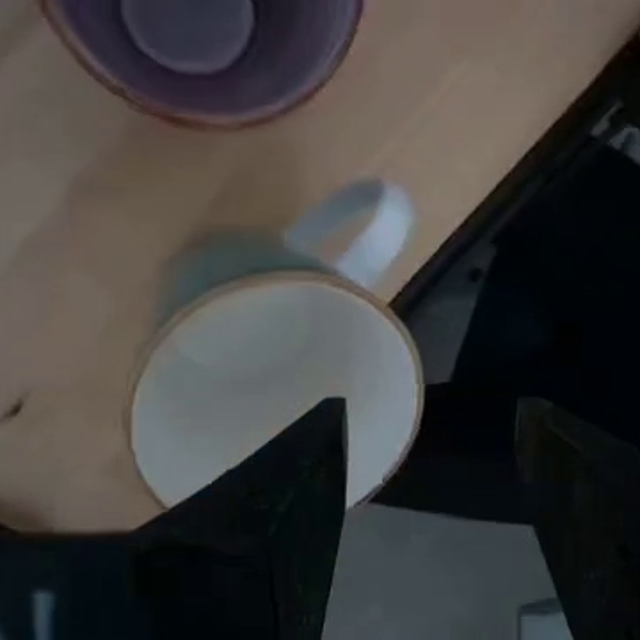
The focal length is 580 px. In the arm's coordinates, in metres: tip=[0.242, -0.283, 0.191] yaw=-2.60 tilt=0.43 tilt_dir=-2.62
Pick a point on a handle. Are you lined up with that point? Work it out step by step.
Handle: pixel (368, 196)
Spot straight below the gripper: (306, 302)
Offset right in the image ≈ 0.068 m
Offset up in the image ≈ 0.015 m
Image right, in the arm's axes = (cos(yaw), sin(yaw)) = (cos(-2.60), sin(-2.60)) = (-0.857, -0.516)
Image up, in the arm's axes = (-sin(yaw), cos(yaw)) = (0.516, -0.857)
Move = offset right * image right + offset up * image up = 0.068 * (-0.857, -0.516) + 0.015 * (0.516, -0.857) = (-0.051, -0.048) m
New position = tip + move = (0.242, -0.283) + (-0.051, -0.048) = (0.191, -0.331) m
Length of the move = sqrt((-0.051)^2 + (-0.048)^2) = 0.070 m
Lined up (within 0.02 m)? 0.070 >= 0.02, so no
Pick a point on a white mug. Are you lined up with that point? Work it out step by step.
White mug: pixel (278, 338)
Spot straight below the gripper: (306, 302)
Offset right in the image ≈ -0.010 m
Offset up in the image ≈ -0.010 m
Image right, in the arm's axes = (cos(yaw), sin(yaw)) = (cos(-2.60), sin(-2.60)) = (-0.857, -0.516)
Image up, in the arm's axes = (-sin(yaw), cos(yaw)) = (0.516, -0.857)
Move = offset right * image right + offset up * image up = -0.010 * (-0.857, -0.516) + (-0.010) * (0.516, -0.857) = (0.003, 0.014) m
New position = tip + move = (0.242, -0.283) + (0.003, 0.014) = (0.245, -0.269) m
Length of the move = sqrt(0.003^2 + 0.014^2) = 0.014 m
Lined up (within 0.02 m)? 0.014 < 0.02, so yes
